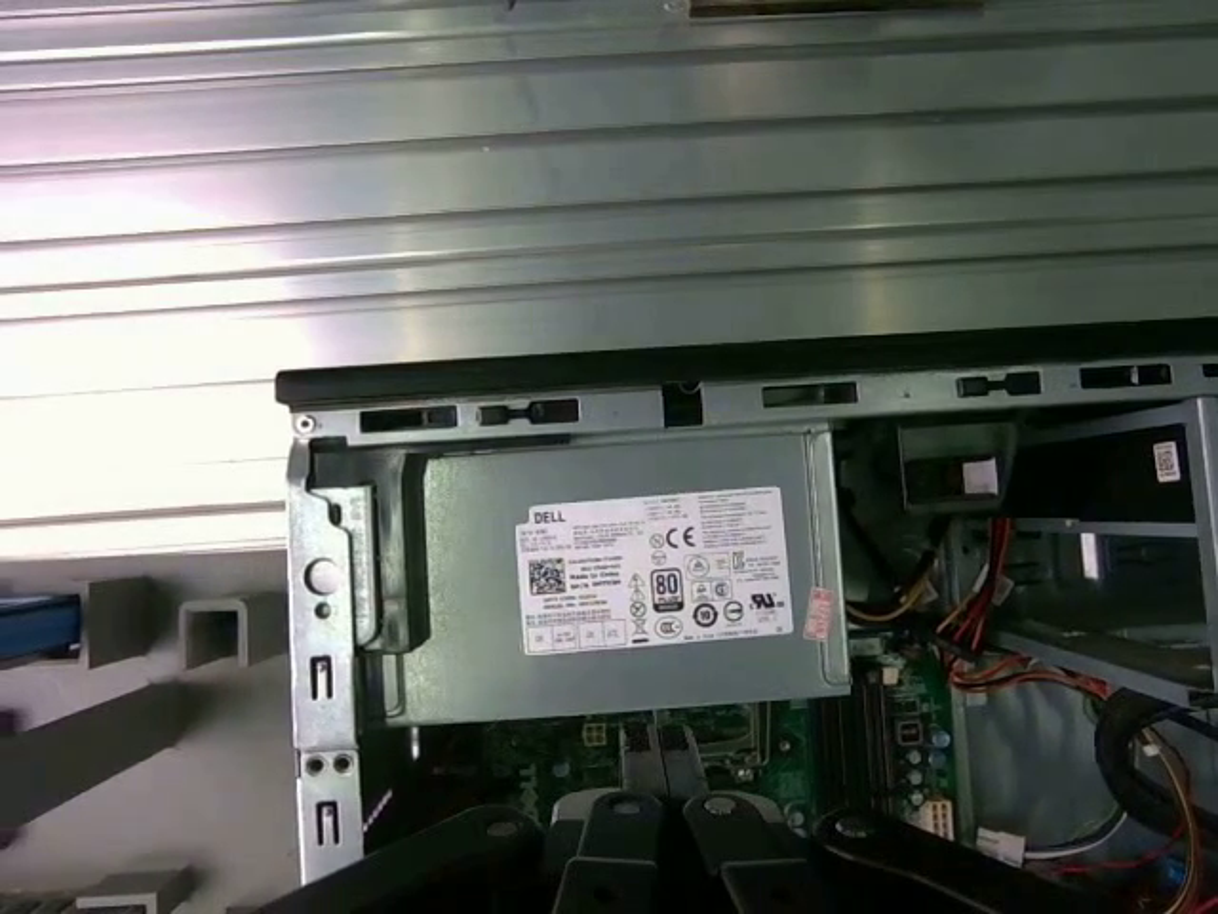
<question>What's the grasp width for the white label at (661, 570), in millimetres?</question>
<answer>Roughly 42 millimetres.</answer>
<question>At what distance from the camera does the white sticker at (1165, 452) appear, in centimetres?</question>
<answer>Close to 23.4 centimetres.</answer>
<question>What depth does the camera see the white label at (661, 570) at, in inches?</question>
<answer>Somewhere near 8.5 inches.</answer>
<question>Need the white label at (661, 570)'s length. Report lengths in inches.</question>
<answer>I'd say 3.0 inches.</answer>
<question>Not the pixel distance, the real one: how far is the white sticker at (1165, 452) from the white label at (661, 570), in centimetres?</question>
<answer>I get 16.5 centimetres.</answer>
